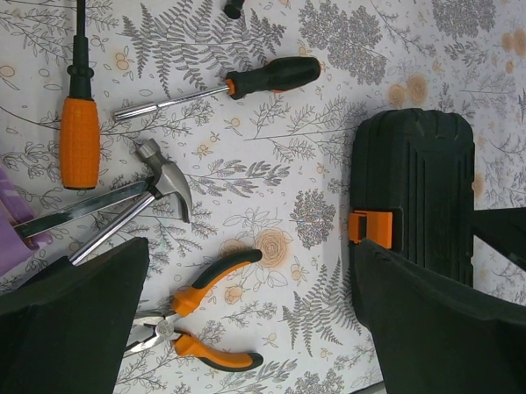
Q: If the black-handled screwdriver at (x=284, y=74) were moved slightly rightward in the frame, would it get farther from the orange-handled screwdriver at (x=79, y=131) in the image?
A: yes
Q: If the black-handled screwdriver at (x=284, y=74) is towed to the left on screen, is it being pulled toward the orange-handled screwdriver at (x=79, y=131)?
A: yes
